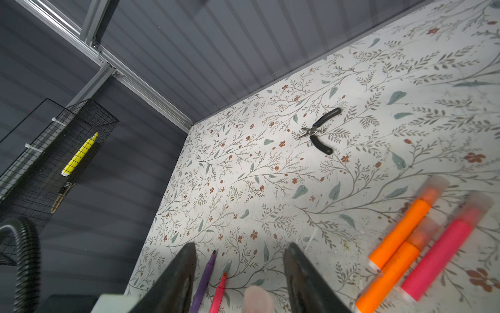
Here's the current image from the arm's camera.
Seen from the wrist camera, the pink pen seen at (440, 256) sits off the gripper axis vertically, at 8.6 centimeters down.
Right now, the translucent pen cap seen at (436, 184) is 26.6 centimeters from the gripper tips.
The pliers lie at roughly 37.3 centimeters from the camera.
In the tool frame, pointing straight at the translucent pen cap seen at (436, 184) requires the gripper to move down.
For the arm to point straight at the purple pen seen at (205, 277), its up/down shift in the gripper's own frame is 29.0 centimeters down.
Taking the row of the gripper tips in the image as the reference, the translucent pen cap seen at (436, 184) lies above it.
